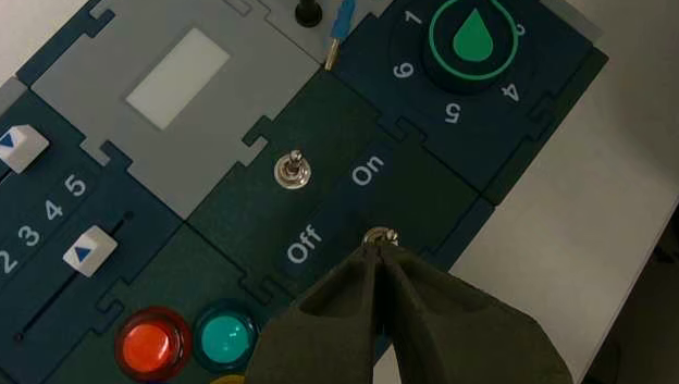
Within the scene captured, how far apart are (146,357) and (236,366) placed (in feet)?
0.129

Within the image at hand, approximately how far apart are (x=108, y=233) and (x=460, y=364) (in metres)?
0.196

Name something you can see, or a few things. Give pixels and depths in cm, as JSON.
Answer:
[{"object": "knob", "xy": [472, 33], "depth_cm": 21.3}]

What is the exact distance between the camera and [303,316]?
8.9 centimetres

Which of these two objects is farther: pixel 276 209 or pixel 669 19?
pixel 669 19

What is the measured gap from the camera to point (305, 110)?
0.754ft

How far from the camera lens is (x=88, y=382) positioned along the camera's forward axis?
0.707ft

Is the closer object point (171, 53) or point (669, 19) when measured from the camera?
point (171, 53)

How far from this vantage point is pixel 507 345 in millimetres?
78

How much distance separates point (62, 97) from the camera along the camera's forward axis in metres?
0.230

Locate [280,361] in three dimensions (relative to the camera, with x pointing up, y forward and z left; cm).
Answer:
(-2.7, 7.5, 0.9)

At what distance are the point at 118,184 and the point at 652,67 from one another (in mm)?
348

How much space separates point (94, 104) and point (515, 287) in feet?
0.869

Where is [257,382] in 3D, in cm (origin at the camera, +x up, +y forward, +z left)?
(-2.8, 7.1, 1.2)

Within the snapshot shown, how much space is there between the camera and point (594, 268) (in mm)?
304

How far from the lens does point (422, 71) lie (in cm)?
23.2

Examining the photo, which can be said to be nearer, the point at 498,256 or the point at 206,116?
the point at 206,116

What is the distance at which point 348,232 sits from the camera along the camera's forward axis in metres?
0.224
